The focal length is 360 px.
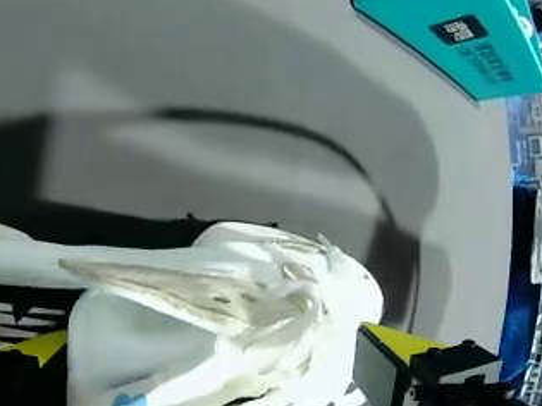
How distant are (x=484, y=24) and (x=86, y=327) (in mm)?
415

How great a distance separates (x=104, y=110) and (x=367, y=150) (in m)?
0.22

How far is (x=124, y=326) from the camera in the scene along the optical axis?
0.09 m

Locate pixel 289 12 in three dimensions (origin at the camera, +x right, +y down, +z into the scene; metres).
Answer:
(0.018, -0.147, 0.257)

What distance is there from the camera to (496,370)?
68mm

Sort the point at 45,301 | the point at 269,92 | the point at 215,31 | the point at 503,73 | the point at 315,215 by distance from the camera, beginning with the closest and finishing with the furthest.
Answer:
the point at 45,301
the point at 215,31
the point at 269,92
the point at 315,215
the point at 503,73

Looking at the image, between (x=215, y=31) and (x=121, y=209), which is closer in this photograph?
(x=121, y=209)

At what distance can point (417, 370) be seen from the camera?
0.07 m

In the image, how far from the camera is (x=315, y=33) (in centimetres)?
27.4

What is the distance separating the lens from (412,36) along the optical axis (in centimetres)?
35.5

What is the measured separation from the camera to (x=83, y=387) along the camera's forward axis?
0.08 m

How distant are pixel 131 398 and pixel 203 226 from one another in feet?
0.42

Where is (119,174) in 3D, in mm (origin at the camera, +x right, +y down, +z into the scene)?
(-77, -15, 175)

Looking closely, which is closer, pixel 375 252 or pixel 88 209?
pixel 88 209

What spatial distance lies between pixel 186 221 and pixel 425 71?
1.183ft

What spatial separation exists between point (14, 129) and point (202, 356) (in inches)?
5.35

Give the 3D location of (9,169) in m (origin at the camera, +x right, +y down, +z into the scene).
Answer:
(-0.121, -0.016, 0.138)

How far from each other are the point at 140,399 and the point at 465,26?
16.22 inches

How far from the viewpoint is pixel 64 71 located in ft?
0.51

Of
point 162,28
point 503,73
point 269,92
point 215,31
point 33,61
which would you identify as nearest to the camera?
point 33,61

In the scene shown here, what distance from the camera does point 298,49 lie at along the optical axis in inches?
10.26

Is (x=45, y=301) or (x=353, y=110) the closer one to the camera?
(x=45, y=301)

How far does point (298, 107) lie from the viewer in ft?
0.85
